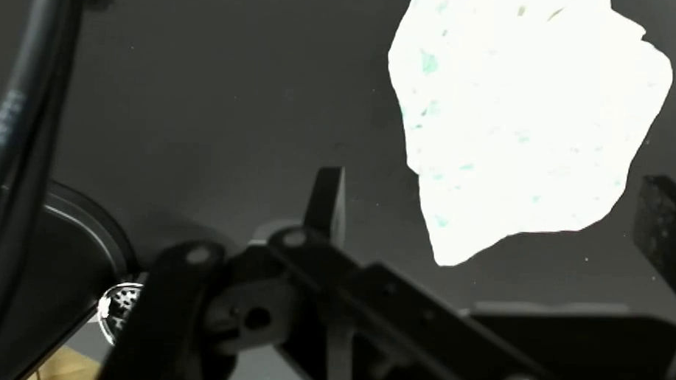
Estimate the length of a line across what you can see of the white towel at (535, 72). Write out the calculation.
Real size ~ 15.9 cm
Edges: (411, 169), (615, 11)
Size in the image = sqrt((615 - 411)**2 + (169 - 11)**2) = 258 px
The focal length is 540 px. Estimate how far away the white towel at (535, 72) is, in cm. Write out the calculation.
Depth = focal length * real size / size in the image = 540 * 15.9 / 258 = 33.3 cm
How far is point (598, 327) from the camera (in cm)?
9.3
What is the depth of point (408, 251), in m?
0.406
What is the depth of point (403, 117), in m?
0.361
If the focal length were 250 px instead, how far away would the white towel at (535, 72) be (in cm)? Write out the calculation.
Depth = focal length * real size / size in the image = 250 * 15.9 / 258 = 15.4 cm
